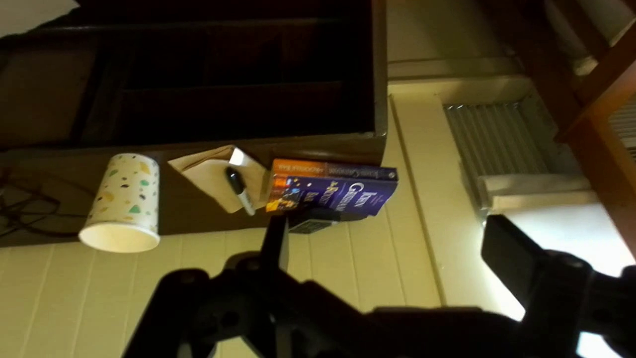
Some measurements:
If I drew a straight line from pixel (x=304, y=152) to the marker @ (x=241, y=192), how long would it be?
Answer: Close to 119 mm.
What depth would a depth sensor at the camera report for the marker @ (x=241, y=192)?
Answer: Its depth is about 547 mm.
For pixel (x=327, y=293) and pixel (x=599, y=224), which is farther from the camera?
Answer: The more distant is pixel (x=599, y=224).
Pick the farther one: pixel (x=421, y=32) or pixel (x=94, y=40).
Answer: Looks like pixel (x=421, y=32).
